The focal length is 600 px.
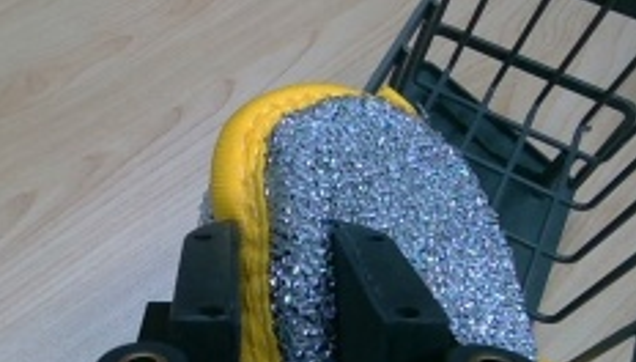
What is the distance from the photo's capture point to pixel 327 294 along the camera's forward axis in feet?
0.304

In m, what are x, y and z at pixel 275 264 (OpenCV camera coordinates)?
(-0.007, 0.013, 0.093)

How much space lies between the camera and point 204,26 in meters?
0.334

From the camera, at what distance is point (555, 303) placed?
0.887 feet

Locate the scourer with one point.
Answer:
(385, 209)

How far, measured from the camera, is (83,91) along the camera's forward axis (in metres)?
0.288

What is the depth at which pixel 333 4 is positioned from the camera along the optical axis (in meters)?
0.367

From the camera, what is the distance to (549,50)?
377 millimetres

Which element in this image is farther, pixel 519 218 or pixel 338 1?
pixel 338 1

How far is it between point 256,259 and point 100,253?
0.544 feet

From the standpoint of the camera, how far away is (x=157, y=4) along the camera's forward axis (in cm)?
33.7

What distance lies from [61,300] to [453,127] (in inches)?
7.27

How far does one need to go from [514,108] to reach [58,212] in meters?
0.240

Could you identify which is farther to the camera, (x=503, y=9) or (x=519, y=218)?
(x=503, y=9)

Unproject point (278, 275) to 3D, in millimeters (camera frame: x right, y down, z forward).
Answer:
(-6, 15, 93)

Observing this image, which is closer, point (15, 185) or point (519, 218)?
point (15, 185)

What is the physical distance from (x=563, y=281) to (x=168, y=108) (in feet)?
0.652

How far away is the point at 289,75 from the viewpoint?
1.059 ft
